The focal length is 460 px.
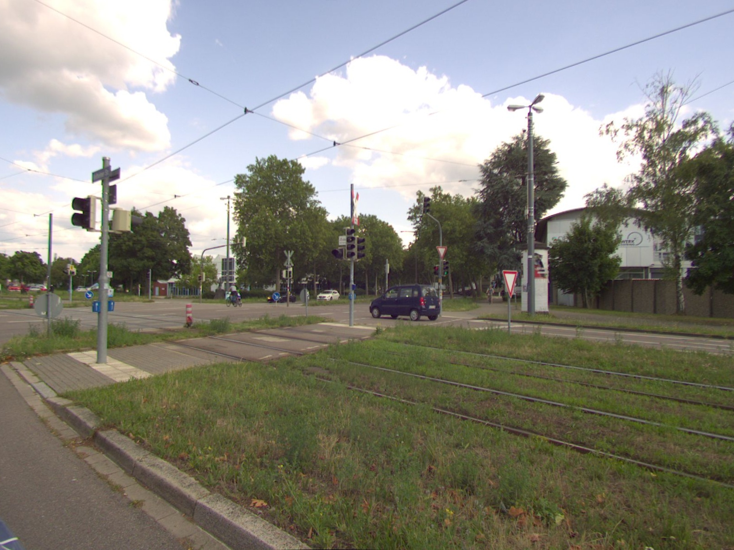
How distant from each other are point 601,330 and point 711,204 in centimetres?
1271

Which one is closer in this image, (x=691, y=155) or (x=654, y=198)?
(x=691, y=155)

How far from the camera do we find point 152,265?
5990cm

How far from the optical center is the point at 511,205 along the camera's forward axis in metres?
49.1

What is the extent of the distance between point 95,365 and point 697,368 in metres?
10.5

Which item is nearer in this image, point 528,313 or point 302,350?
point 302,350

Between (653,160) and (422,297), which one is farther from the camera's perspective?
(653,160)

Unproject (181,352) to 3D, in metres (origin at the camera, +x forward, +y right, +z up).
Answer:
(9.65, -4.01, -1.63)

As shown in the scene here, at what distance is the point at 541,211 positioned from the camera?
157 feet

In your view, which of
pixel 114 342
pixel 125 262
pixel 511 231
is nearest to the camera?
pixel 114 342

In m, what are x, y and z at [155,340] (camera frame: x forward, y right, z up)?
(11.60, -5.55, -1.67)

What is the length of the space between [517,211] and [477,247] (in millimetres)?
5671

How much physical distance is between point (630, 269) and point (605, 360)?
47.0 metres

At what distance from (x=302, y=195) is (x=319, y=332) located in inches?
1717

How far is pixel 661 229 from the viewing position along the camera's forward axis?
2673cm

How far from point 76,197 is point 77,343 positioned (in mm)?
3821

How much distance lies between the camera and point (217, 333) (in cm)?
1379

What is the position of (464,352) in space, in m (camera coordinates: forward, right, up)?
(10.64, 2.20, -1.71)

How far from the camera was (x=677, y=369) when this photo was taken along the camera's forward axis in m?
8.41

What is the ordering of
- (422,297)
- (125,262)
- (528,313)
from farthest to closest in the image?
1. (125,262)
2. (528,313)
3. (422,297)

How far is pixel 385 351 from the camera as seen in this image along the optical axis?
1047cm

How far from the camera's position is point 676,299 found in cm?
3085

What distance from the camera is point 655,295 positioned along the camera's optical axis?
32.4m
